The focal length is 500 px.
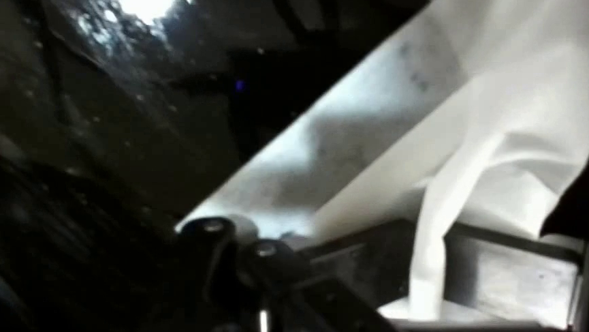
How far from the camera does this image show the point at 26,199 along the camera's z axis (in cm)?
14.6

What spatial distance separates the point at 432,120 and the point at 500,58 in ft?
0.08

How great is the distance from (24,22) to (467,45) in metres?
0.12

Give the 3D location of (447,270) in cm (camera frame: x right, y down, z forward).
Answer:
(4.2, 2.9, 13.5)

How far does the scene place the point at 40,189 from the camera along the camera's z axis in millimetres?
146

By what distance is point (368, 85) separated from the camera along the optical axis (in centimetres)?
14.1

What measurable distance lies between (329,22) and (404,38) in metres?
0.02

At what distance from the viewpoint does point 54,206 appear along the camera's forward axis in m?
0.15

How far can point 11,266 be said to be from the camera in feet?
0.49

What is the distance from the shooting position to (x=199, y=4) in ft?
0.45

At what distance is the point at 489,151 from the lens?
0.454 feet

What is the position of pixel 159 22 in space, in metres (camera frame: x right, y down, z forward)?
(-0.036, -0.039, 0.137)

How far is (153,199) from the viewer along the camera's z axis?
14.6 cm

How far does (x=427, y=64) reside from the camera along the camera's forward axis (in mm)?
140

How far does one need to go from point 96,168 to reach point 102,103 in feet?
0.06

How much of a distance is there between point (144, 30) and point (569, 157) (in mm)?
121

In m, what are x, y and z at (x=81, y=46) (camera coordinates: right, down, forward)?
(-0.058, -0.032, 0.139)

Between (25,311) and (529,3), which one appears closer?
(529,3)
